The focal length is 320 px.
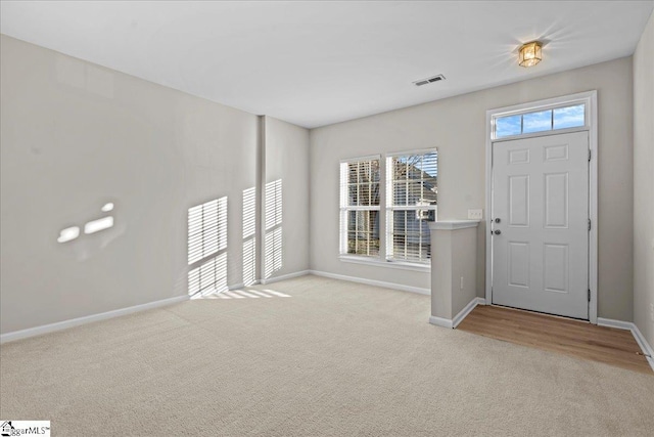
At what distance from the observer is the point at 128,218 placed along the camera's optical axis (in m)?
3.65

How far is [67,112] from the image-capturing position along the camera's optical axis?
3207mm

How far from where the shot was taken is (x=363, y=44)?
9.94 ft

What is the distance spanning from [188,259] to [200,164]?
4.30ft

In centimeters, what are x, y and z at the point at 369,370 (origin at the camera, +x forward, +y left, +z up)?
(233, -31, -112)

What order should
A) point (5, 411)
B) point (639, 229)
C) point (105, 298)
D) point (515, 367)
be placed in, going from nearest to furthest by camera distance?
1. point (5, 411)
2. point (515, 367)
3. point (639, 229)
4. point (105, 298)

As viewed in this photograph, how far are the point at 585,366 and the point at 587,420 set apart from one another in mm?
789

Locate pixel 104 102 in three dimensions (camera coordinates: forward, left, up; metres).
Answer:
(3.47, 2.44, 1.27)

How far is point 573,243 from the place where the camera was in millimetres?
3498

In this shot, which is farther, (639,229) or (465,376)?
(639,229)

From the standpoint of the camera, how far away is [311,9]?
2.52 meters

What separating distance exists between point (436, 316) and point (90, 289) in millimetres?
3691

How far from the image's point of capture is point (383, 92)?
420cm

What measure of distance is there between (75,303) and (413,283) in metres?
4.14

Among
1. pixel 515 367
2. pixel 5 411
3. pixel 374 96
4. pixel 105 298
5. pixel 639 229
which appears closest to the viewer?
pixel 5 411

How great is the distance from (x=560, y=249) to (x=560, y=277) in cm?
32

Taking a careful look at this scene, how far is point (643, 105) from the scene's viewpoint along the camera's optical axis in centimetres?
281

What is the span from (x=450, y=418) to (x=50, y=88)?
439 cm

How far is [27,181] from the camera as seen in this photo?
9.73 ft

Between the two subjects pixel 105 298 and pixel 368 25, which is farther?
pixel 105 298

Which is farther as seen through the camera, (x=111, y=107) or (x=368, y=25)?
(x=111, y=107)

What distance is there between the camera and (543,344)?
2.82 metres

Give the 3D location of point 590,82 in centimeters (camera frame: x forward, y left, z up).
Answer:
(341, -284, 147)
